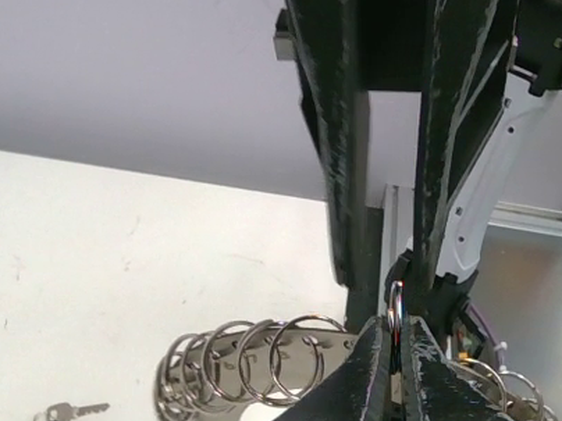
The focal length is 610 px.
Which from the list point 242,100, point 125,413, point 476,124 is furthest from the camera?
point 242,100

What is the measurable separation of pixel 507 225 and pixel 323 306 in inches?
12.86

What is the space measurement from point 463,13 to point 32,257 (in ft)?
2.289

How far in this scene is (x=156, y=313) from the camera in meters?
0.694

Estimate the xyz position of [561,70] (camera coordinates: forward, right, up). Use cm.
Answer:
(47.5, 23.2, 11.8)

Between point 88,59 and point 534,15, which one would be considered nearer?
point 534,15

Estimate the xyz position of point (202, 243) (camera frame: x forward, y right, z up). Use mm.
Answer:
(785, -93, -43)

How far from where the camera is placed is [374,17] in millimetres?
163

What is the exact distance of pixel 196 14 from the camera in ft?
2.604

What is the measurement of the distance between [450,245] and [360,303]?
175mm

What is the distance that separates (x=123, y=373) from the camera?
0.635 metres

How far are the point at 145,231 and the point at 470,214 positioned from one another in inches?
16.49

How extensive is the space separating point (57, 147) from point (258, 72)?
1.076ft

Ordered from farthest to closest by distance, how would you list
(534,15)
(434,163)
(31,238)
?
(31,238), (534,15), (434,163)

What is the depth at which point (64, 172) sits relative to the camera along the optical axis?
34.51 inches

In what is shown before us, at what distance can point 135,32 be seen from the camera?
825mm

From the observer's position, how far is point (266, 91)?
33.01 inches

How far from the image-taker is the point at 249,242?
2.589 ft

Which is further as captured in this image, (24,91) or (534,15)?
(24,91)

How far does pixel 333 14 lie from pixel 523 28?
385 mm

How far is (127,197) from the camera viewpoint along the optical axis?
844 millimetres

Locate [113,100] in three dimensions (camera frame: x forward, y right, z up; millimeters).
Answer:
(890, -219, 146)

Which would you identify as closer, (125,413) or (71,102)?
(125,413)
